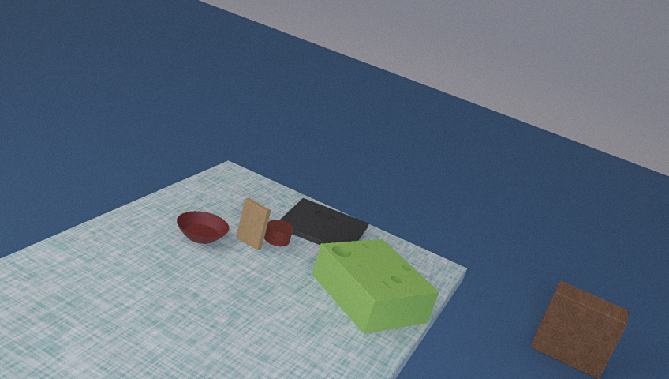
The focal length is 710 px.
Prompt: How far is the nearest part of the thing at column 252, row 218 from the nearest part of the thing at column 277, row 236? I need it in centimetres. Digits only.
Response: 2.5

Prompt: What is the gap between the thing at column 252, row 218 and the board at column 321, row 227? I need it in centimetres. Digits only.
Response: 7.8

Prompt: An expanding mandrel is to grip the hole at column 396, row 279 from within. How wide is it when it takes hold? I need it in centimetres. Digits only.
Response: 1.8

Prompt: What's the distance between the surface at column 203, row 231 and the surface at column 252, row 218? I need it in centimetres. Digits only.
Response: 8.3

